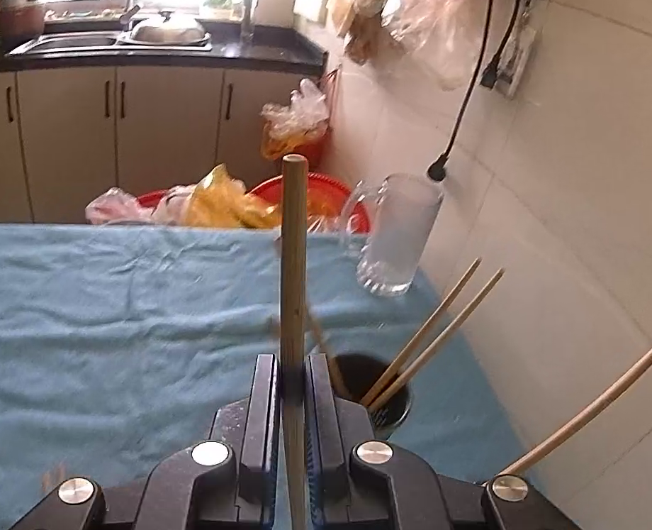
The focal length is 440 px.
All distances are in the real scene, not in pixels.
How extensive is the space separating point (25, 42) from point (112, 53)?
546mm

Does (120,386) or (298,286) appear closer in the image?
(298,286)

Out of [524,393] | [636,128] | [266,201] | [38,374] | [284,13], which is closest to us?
[38,374]

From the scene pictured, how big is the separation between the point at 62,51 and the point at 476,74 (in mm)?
1309

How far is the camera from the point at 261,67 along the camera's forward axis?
4.414 feet

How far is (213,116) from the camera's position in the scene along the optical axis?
140.5 cm

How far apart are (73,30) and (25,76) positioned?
526 millimetres

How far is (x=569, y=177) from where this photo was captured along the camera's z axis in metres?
0.51

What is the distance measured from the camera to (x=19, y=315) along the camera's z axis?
41.4cm

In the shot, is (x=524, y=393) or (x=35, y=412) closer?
(x=35, y=412)

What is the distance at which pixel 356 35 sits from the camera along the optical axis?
100.0 cm

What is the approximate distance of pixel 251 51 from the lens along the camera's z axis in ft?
4.60

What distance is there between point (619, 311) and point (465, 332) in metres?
0.33

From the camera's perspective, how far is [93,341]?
42.2 centimetres

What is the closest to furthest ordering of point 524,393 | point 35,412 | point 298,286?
point 298,286 → point 35,412 → point 524,393

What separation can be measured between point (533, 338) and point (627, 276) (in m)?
0.19

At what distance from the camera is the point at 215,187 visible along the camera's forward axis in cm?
89.0

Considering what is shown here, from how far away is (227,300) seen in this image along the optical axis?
52.5cm

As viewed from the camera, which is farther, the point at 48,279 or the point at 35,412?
the point at 48,279

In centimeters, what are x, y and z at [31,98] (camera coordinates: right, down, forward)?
(-98.7, -56.4, 114.9)

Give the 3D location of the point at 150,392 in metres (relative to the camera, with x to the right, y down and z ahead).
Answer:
(-0.172, 0.128, 0.395)

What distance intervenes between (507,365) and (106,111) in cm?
138.6

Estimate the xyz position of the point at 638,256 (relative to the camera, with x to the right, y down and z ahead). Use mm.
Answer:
(366, -7, 412)
